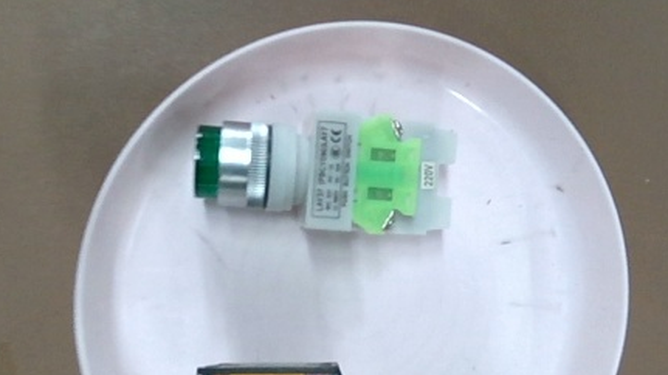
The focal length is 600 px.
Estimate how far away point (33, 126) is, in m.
0.20
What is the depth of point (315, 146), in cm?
18.6
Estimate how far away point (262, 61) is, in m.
0.20
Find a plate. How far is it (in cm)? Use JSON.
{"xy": [475, 337], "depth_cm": 22.0}
